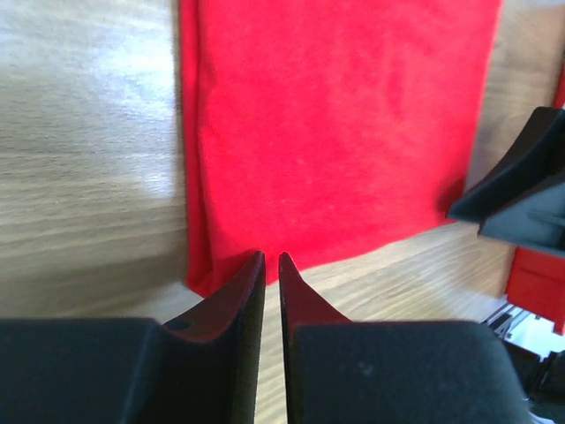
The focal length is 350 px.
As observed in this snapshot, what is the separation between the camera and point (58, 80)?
10.4cm

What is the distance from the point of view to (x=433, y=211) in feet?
0.868

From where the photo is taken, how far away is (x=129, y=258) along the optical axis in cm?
13.2

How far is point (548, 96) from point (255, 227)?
463 millimetres

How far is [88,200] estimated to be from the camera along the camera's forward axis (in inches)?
4.63

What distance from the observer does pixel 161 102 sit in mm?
126

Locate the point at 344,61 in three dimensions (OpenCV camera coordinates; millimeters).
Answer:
(30, -78, 174)

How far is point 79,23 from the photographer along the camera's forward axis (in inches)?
4.11

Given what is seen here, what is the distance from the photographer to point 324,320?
78mm

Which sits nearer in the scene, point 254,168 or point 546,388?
point 254,168

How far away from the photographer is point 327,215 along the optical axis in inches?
7.55

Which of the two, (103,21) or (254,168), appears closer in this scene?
(103,21)

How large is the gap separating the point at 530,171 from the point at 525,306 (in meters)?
0.333

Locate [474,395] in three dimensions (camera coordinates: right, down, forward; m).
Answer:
(0.016, 0.015, 0.029)

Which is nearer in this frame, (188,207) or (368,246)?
(188,207)

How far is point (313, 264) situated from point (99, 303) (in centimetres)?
10.9

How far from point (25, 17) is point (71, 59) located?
1.4cm
